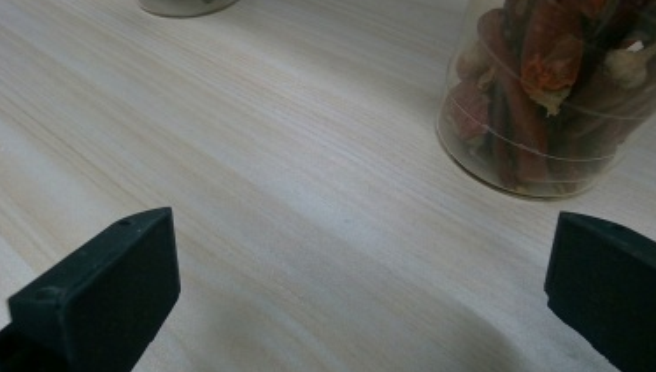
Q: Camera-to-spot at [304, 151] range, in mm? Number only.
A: 145
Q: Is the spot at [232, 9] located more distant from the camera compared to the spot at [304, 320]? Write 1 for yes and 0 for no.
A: 1
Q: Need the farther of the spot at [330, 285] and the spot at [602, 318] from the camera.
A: spot at [330, 285]
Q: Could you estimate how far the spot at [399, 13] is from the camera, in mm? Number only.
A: 205
